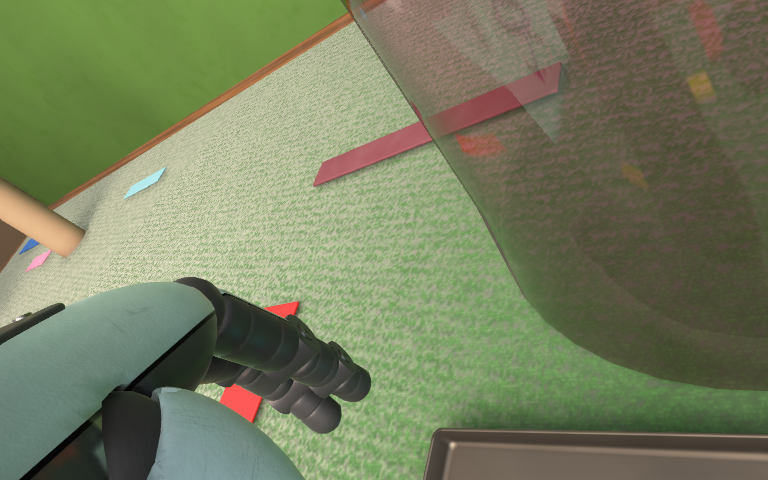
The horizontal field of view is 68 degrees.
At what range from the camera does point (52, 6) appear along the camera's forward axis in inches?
78.53

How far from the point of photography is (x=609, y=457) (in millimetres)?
355

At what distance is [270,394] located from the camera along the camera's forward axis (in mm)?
170

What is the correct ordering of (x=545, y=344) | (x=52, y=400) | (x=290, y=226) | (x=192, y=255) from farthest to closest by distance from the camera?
(x=192, y=255) → (x=290, y=226) → (x=545, y=344) → (x=52, y=400)

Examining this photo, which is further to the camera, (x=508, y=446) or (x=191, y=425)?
(x=508, y=446)

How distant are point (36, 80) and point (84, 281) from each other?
1.395m

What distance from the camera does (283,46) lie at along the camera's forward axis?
6.142ft

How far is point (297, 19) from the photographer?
5.807 feet

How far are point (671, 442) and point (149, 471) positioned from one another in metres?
0.332

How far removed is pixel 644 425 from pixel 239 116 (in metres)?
1.215

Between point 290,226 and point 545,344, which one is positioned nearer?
point 545,344

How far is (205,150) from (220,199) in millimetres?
332

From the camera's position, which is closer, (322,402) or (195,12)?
(322,402)

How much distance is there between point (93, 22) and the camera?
2.006 meters

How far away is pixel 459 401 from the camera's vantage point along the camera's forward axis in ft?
1.529

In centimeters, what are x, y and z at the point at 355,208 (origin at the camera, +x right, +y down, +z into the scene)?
(-3.8, -4.2, 76.0)

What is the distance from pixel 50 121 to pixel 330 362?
289.4 cm

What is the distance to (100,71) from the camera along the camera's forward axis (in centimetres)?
220.9

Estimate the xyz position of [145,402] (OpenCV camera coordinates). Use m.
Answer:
(-0.031, 0.021, 0.075)

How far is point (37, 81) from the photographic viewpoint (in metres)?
2.363

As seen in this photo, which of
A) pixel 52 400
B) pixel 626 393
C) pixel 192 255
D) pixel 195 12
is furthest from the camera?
pixel 195 12

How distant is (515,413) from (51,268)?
172.4 centimetres

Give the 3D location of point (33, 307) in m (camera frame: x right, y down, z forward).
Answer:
(-0.980, 0.189, 1.600)
